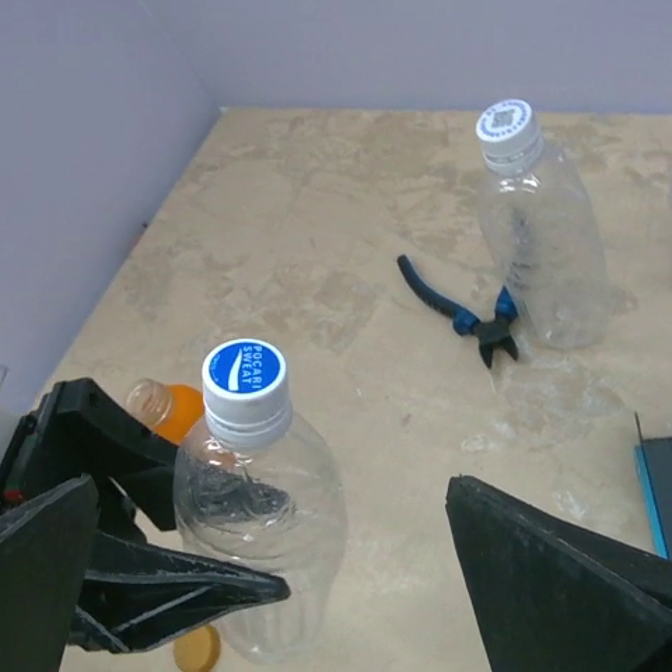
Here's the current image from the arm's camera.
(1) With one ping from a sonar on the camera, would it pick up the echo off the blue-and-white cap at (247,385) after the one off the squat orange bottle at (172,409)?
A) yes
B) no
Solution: B
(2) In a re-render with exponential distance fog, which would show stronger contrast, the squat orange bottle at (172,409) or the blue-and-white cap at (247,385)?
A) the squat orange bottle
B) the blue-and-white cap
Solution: B
